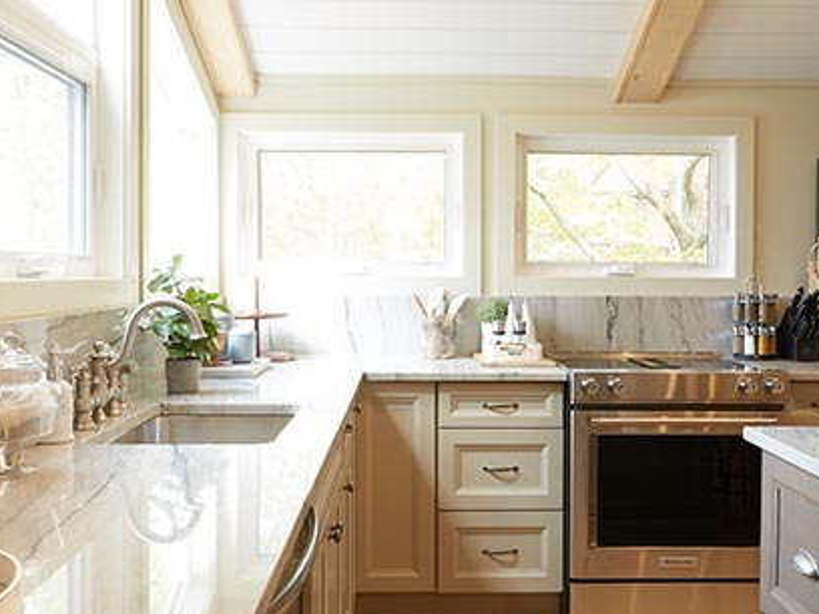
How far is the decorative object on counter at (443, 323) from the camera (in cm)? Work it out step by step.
Opposite edges: (440, 287), (440, 359)
Real size ≈ 29.5 cm
Apparent size = 359 − 287 = 72 px
Focal length ≈ 870 px
Depth = focal length × real size / apparent size = 870 × 29.5 / 72 = 356.5 cm
